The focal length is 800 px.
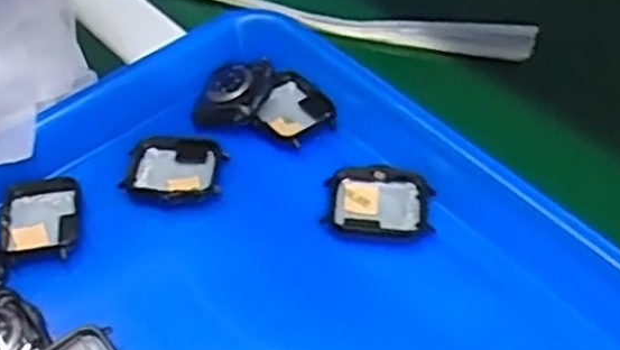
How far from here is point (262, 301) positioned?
1.129ft

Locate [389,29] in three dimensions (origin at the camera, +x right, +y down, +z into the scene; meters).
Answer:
(0.043, -0.080, 0.451)

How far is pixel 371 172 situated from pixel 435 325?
0.253 feet

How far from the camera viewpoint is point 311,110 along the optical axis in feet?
1.357

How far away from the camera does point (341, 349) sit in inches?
13.12

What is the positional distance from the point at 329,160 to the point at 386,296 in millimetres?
74

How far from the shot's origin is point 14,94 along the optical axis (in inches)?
14.56

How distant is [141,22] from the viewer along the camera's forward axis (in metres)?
0.508

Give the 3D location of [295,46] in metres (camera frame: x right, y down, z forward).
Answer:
(-0.008, -0.067, 0.418)

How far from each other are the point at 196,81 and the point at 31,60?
0.286 ft

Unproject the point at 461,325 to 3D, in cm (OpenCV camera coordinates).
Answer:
(6.1, 6.2, 33.5)

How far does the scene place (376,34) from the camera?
0.455m

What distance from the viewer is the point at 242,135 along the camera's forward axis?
38.9 cm

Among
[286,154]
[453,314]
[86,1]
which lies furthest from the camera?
[86,1]

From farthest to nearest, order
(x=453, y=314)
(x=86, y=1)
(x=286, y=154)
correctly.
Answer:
(x=86, y=1) → (x=286, y=154) → (x=453, y=314)

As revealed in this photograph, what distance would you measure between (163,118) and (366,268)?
0.136m

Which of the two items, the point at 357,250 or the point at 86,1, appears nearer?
the point at 357,250

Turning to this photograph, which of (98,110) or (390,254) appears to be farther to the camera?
(98,110)

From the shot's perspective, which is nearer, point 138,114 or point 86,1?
point 138,114

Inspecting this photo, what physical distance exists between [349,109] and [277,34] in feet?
0.183

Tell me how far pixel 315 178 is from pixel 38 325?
14.1cm

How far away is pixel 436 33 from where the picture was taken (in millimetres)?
448

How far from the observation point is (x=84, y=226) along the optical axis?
14.21 inches
